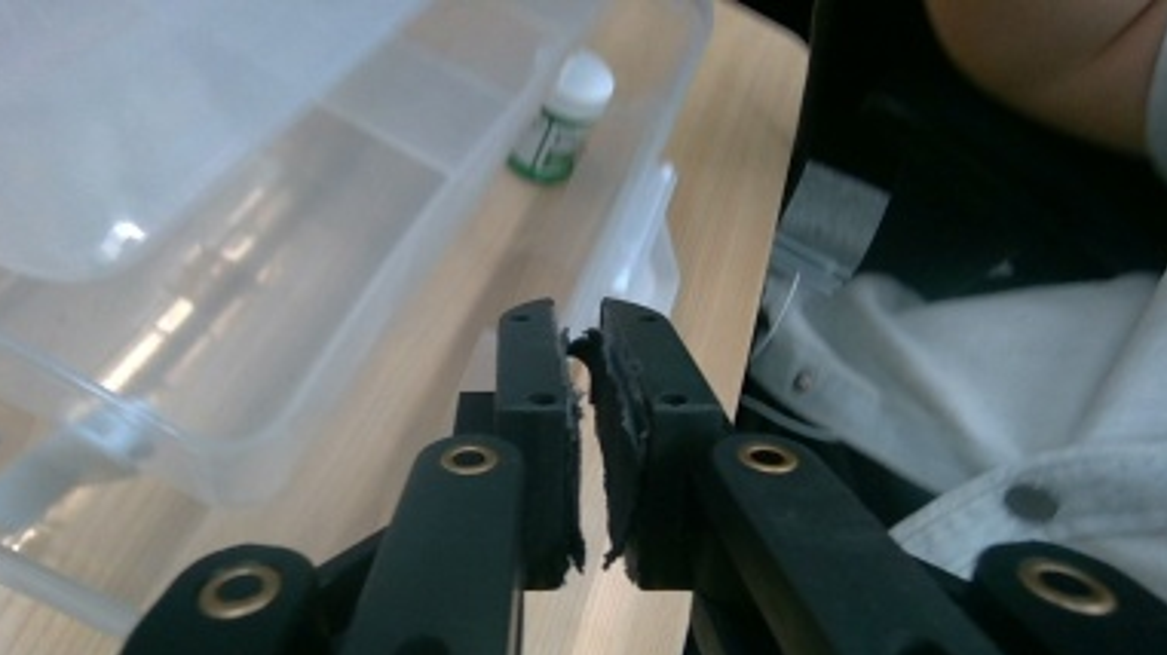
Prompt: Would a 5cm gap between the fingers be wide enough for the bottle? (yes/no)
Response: yes

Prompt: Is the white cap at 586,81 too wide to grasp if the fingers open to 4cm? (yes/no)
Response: no

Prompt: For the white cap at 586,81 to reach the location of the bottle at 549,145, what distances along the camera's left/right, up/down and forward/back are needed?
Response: left by 1.6cm, then down by 2.3cm, then forward by 2.0cm

